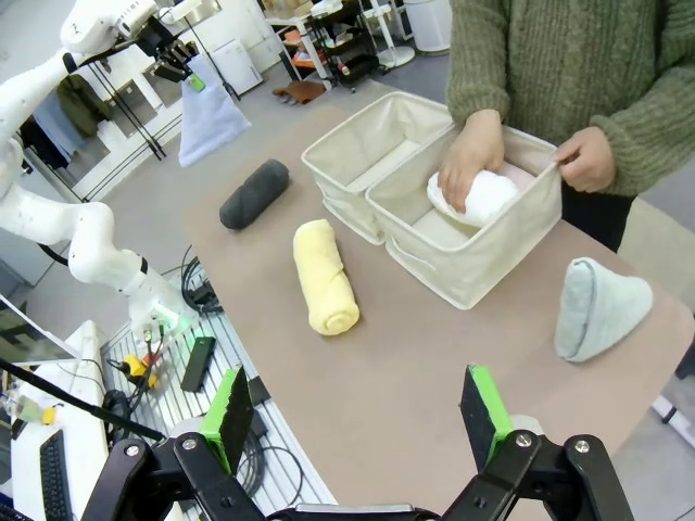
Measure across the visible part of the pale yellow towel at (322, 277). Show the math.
Actual size ≈ 7.7 cm
Edge pixels: (301, 285), (343, 271)
Apparent size = √((343 − 301)² + (285 − 271)²) = 44 px
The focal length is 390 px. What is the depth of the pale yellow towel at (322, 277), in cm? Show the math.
Distance = focal length × actual size / apparent size = 390 × 7.7 / 44 = 68.2 cm
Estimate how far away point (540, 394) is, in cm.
49.5
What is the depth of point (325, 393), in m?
0.622
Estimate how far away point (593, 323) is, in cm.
41.6
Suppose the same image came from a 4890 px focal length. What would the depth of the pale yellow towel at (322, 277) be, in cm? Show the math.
Distance = focal length × actual size / apparent size = 4890 × 7.7 / 44 = 855.8 cm
